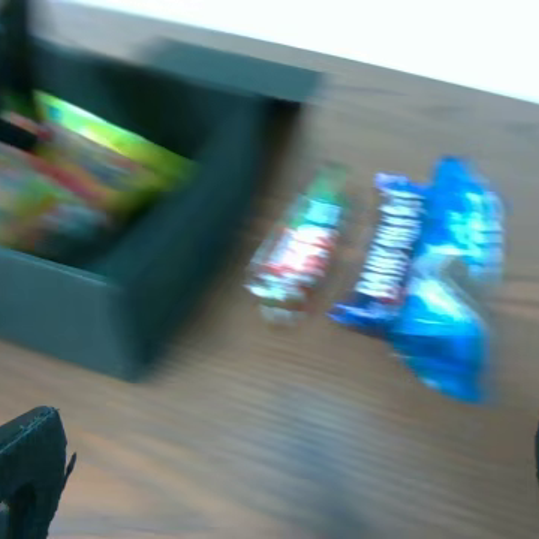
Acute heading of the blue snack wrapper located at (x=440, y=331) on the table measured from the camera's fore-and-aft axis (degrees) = 18
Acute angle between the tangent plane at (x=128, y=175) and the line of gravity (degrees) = 77
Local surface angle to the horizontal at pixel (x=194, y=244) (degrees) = 86
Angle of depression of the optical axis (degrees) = 46
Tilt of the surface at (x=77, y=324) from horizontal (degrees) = 88
